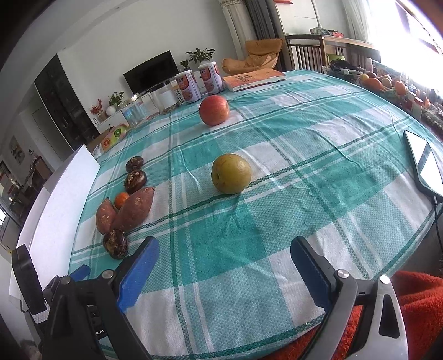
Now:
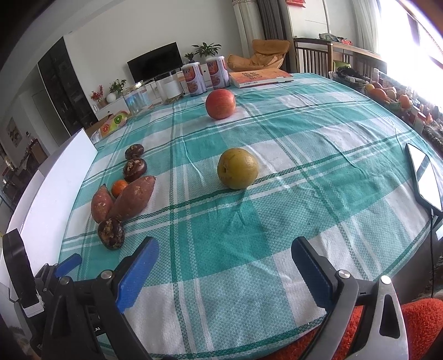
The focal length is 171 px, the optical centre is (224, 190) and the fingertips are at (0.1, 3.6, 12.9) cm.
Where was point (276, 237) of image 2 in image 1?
[271, 239]
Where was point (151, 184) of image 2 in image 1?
[151, 194]
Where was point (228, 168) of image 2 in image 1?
[220, 174]
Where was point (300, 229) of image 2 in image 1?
[295, 229]
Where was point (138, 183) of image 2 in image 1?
[138, 195]
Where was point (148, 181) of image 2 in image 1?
[147, 192]
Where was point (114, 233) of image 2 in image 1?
[118, 243]
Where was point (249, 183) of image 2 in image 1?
[243, 187]
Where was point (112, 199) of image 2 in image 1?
[115, 211]
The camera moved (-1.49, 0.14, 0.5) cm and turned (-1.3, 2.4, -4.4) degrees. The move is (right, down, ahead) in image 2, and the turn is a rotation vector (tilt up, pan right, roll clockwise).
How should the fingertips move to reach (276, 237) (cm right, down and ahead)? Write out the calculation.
In image 1: (271, 239)
Lens distortion: small
Without the rotation = (271, 239) rotated by (1.3, -2.4, 4.4) degrees = (259, 237)
Shift in x = 259 - 276 = -17 px
Pixels from centre = 259 - 224 = 35 px
Depth = (focal length × move right - pixels from centre × move ahead) / shift = (171 × (-1.49) - 35 × 0.5) / (-17) = (-254.79 - 17.5) / (-17) = -272.29 / (-17) = 16.0 cm
Right of the camera ≈ 5.2 cm
Down from the camera ≈ 4.7 cm
Offset = (right, down, depth) - fingertips = (5.2, 4.7, 16.0) - (0.1, 3.6, 12.9) = (5.1, 1.1, 3.1) cm
Between the fingers? no
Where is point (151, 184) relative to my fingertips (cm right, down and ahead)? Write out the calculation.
In image 1: (151, 194)
Lens distortion: small
Without the rotation = (151, 194) rotated by (1.3, -2.4, 4.4) degrees = (142, 184)
Shift in x = 142 - 151 = -9 px, too small to triangulate
Depth by eye ≈ 21.4 cm
Right of the camera ≈ -9.7 cm
Down from the camera ≈ -0.8 cm
Offset = (right, down, depth) - fingertips = (-9.7, -0.8, 21.4) - (0.1, 3.6, 12.9) = (-9.8, -4.4, 8.5) cm
Between the fingers? no
